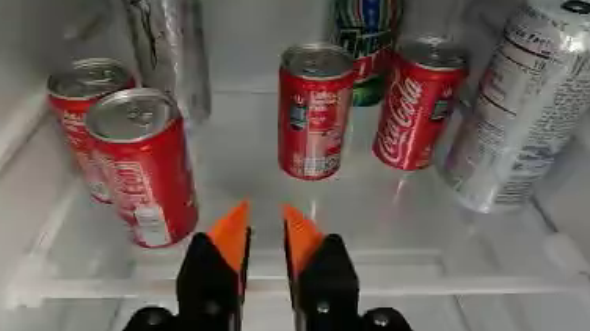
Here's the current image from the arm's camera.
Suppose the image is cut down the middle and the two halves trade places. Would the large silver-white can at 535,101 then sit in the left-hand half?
yes
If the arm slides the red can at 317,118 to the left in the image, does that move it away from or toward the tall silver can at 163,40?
toward
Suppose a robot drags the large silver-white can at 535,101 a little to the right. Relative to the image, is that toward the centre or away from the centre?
away from the centre
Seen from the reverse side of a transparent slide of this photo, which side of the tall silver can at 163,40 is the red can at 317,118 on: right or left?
left
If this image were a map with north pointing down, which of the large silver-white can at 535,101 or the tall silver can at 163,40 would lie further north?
the large silver-white can
